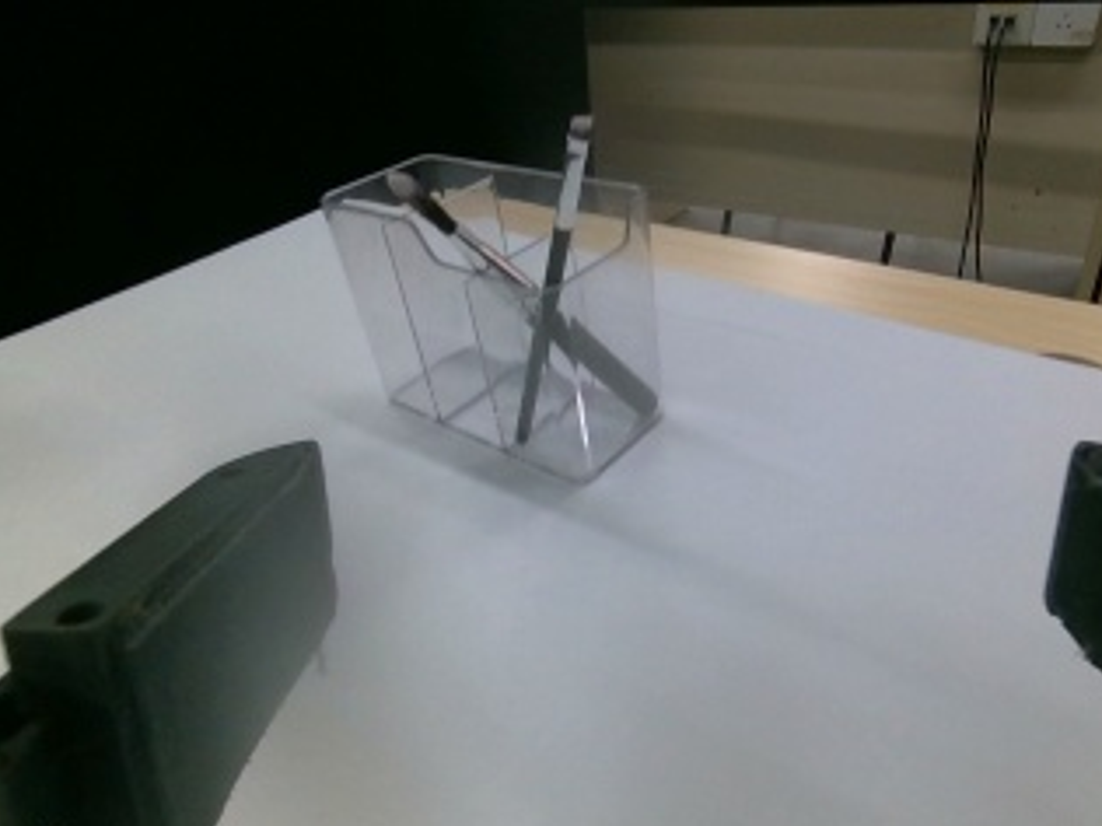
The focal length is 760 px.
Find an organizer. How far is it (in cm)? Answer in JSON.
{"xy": [512, 358], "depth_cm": 27.8}
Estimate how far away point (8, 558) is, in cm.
29.8
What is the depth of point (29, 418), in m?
0.39
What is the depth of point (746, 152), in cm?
151.5
